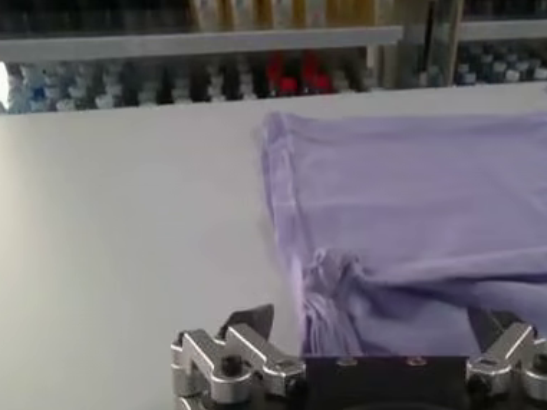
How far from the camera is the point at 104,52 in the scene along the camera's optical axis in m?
0.94

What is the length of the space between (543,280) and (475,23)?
875 millimetres

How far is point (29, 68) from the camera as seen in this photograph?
3.935 feet

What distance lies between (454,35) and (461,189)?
0.65 metres

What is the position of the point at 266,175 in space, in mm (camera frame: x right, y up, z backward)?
(-4, 24, -383)

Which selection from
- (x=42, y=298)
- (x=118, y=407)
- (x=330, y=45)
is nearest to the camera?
(x=118, y=407)

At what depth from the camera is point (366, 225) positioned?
12.95 inches

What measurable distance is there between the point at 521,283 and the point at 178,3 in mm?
859

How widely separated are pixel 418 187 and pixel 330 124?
0.12 m

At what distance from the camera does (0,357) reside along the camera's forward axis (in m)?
0.26

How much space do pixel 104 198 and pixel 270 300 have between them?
0.17 m

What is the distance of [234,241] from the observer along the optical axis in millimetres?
323

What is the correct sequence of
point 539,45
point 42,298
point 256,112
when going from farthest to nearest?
point 539,45 → point 256,112 → point 42,298

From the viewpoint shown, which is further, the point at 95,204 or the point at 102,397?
the point at 95,204

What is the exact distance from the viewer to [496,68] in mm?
1116

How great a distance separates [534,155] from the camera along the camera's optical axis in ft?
1.29

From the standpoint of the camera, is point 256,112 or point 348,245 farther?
point 256,112

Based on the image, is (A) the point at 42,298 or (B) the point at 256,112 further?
(B) the point at 256,112

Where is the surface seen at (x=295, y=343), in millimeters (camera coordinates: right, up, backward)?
(13, -75, -260)

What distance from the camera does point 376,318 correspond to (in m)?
0.26

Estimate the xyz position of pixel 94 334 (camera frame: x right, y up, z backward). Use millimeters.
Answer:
(-93, -69, -268)

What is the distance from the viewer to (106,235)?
0.34m

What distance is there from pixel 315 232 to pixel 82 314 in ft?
0.48
